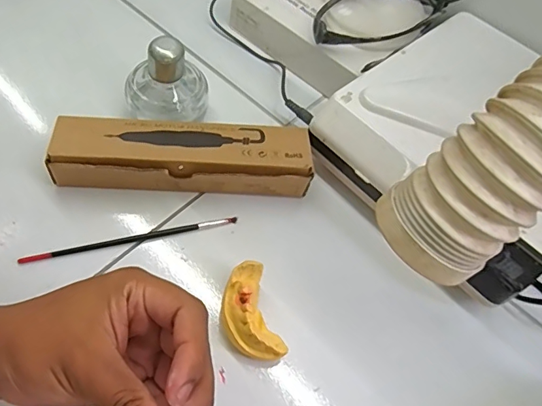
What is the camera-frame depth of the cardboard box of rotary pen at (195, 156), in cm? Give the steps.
Edge pixels: (45, 153), (313, 165)
Real size across the line of sight ≈ 22.8 cm
Size in the image = √((313 − 45)² + (165 − 153)²) = 268 px
Focal length ≈ 460 px
Depth = focal length × real size ÷ size in the image = 460 × 22.8 ÷ 268 = 39.1 cm
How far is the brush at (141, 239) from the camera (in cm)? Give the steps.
Edge pixels: (17, 262), (238, 218)
Real size across the line of sight ≈ 18.0 cm
Size in the image = √((238 − 17)² + (262 − 218)²) = 225 px
Depth = focal length × real size ÷ size in the image = 460 × 18.0 ÷ 225 = 36.8 cm
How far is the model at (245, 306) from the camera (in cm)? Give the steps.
Edge pixels: (243, 261), (273, 362)
Real size across the line of sight ≈ 7.5 cm
Size in the image = √((273 − 243)² + (362 − 261)²) = 105 px
Depth = focal length × real size ÷ size in the image = 460 × 7.5 ÷ 105 = 32.9 cm
